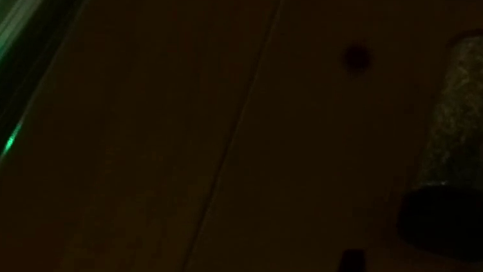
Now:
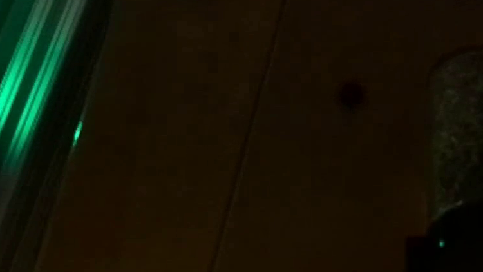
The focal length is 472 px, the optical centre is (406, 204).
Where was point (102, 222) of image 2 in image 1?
[67, 171]
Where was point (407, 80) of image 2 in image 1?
[411, 48]
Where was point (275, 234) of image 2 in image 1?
[277, 186]
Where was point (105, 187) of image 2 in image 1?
[77, 134]
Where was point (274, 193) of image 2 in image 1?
[277, 144]
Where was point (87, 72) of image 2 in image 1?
[70, 18]
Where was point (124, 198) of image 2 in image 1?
[99, 146]
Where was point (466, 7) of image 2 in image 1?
out of view
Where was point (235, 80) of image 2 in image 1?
[237, 36]
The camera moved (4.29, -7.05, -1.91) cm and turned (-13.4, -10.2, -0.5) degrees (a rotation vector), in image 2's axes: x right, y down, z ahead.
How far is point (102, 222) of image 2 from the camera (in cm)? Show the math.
Match in image 1: (67, 171)
Lens distortion: small
Without the rotation = (67, 171) rotated by (13.4, 10.2, 0.5) degrees = (171, 63)
Parallax in y = 63 - 222 = -159 px
Pixels from centre = 63 - 204 = -141 px
Depth = (focal length * move down - pixels from centre * move ahead) / parallax = (472 * (-7.05) - (-141) * (-1.91)) / (-159) = (-3327.6 - 269.31) / (-159) = -3596.91 / (-159) = 22.6 cm
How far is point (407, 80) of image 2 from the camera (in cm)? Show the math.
Match in image 1: (411, 48)
Lens distortion: small
Without the rotation = (411, 48) rotated by (13.4, 10.2, 0.5) degrees = (504, -92)
Parallax in y = -92 - 80 = -172 px
Pixels from centre = -92 - 204 = -296 px
Depth = (focal length * move down - pixels from centre * move ahead) / parallax = (472 * (-7.05) - (-296) * (-1.91)) / (-172) = (-3327.6 - 565.36) / (-172) = -3892.96 / (-172) = 22.6 cm
